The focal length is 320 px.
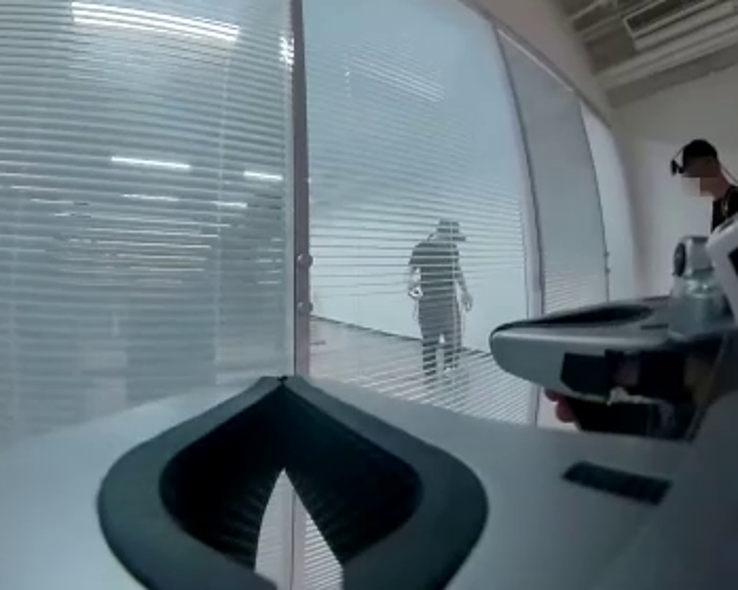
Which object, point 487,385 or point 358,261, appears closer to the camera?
point 358,261

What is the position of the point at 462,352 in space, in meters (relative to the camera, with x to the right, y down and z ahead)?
(0.275, 0.170, 0.982)

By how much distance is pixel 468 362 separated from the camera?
3.301 ft

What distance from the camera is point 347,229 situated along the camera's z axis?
2.333 ft

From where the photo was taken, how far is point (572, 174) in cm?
154.6

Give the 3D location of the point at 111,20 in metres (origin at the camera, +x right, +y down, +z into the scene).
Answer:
(-0.477, -0.532, 0.338)

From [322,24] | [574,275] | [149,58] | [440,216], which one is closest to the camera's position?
[149,58]

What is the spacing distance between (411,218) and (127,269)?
26.30 inches

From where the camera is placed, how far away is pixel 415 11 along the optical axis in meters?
0.855

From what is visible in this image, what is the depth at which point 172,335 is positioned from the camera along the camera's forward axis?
0.496 meters

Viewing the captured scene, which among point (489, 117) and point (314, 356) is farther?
point (489, 117)

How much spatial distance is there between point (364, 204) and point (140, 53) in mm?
592

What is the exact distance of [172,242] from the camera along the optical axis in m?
0.484

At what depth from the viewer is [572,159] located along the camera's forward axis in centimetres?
156.1

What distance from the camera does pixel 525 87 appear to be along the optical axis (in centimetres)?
127.8

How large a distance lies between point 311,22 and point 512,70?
1.035m

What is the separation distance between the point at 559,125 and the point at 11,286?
84.65 inches

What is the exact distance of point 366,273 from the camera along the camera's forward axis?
0.750m

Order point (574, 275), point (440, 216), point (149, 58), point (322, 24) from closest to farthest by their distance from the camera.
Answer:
1. point (149, 58)
2. point (322, 24)
3. point (440, 216)
4. point (574, 275)

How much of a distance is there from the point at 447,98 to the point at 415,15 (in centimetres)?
31.9

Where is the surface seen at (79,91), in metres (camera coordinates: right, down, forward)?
(-0.497, -0.349, 0.334)

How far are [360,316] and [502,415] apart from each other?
753 mm

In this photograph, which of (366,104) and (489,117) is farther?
(489,117)
